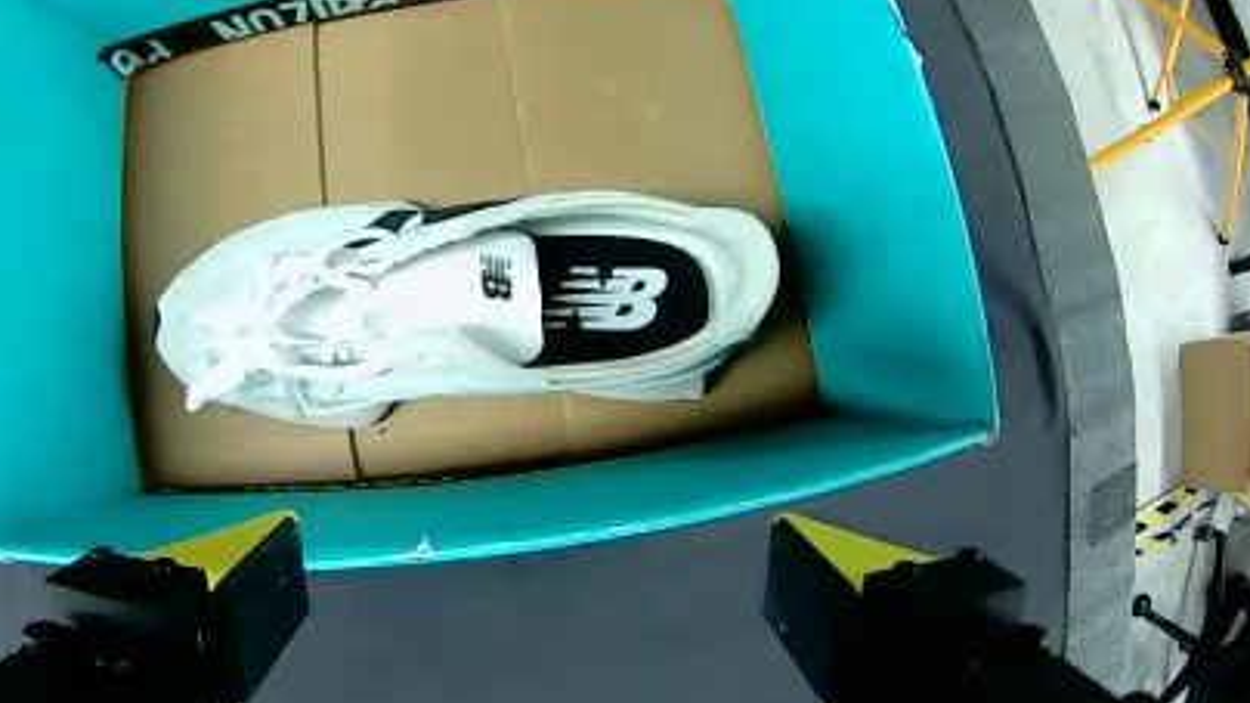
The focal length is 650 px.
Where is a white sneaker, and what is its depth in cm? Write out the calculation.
Pixel: (323, 314)
Opposite edges: (459, 209), (474, 394)
Size in the image = √((474 - 459)² + (394 - 209)²) = 186 px
True size ≈ 7.3 cm
Depth = focal length × true size / size in the image = 650 × 7.3 / 186 = 25.5 cm
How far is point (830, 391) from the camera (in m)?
0.31
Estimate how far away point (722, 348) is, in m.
0.25
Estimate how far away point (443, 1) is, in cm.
36.4
